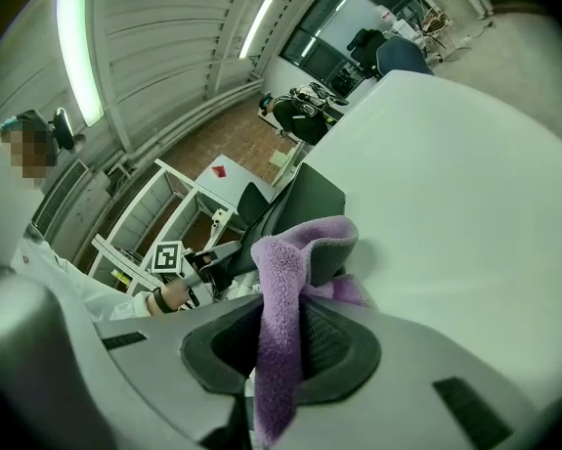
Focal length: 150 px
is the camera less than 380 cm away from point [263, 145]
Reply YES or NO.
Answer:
YES
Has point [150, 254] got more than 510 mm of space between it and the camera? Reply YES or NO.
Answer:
YES
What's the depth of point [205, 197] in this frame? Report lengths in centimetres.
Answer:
147.8 cm
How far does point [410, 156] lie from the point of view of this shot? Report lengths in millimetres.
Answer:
153 mm
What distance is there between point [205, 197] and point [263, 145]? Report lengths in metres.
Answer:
1.994 m
